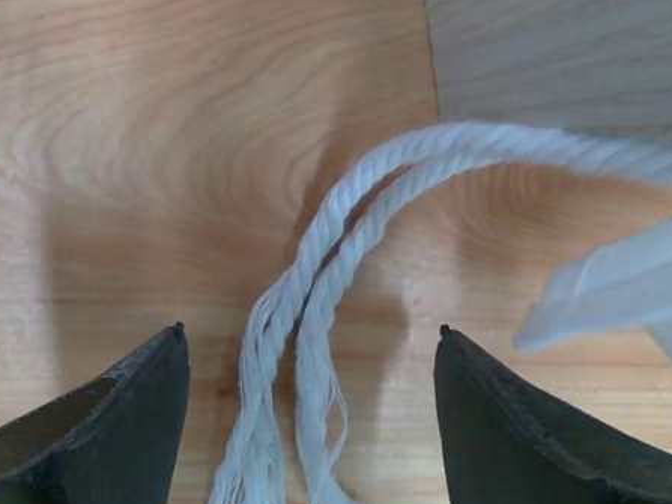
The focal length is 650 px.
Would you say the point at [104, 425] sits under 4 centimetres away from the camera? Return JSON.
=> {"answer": false}
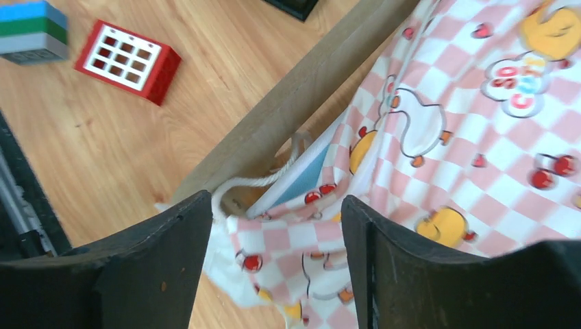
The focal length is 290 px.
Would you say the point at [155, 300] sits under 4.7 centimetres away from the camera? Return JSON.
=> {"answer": false}
